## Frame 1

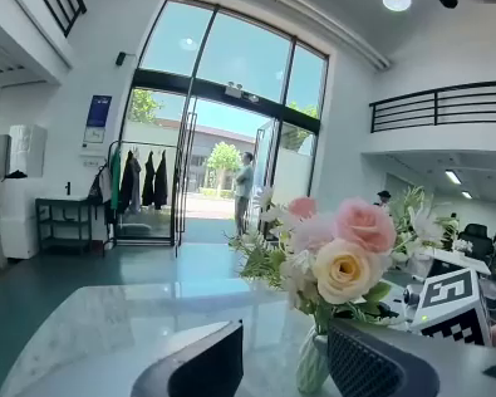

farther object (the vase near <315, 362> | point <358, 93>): Point <358, 93>.
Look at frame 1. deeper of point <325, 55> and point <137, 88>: Point <325, 55>.
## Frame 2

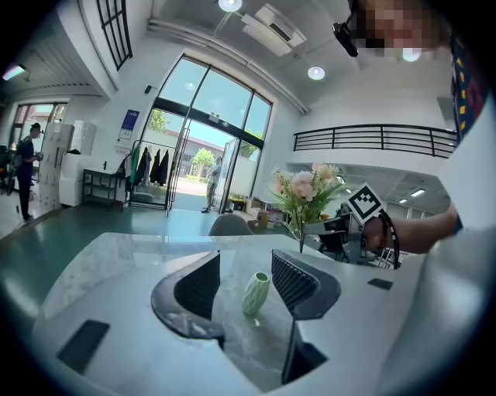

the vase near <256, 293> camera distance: 22 centimetres.
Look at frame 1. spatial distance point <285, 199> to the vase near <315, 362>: 371 centimetres.
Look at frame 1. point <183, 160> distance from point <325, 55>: 388 centimetres.
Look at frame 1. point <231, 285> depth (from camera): 60 centimetres.
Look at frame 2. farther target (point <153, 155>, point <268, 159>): Point <268, 159>.
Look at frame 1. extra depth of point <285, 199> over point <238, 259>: 99 centimetres.
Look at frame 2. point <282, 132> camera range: 401 centimetres.
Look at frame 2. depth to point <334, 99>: 301 centimetres.
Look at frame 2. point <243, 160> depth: 379 centimetres.
